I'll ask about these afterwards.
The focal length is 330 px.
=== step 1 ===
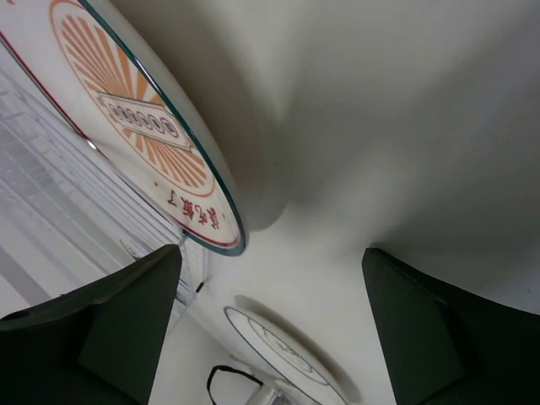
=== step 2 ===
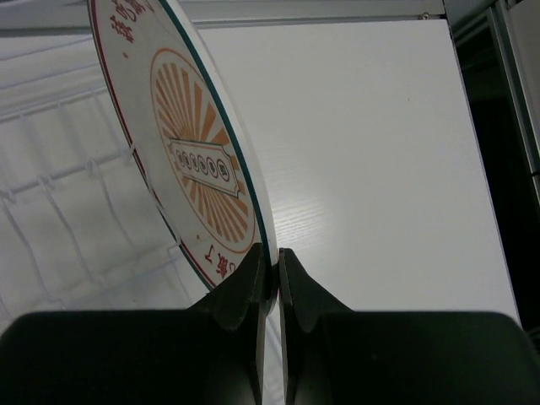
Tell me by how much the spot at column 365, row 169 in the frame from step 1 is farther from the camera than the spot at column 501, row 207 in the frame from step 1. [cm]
2.6
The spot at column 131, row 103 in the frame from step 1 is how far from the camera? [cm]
19.0
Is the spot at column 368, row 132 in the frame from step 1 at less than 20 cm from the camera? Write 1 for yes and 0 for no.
1
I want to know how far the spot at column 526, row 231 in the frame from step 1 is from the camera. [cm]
9.7
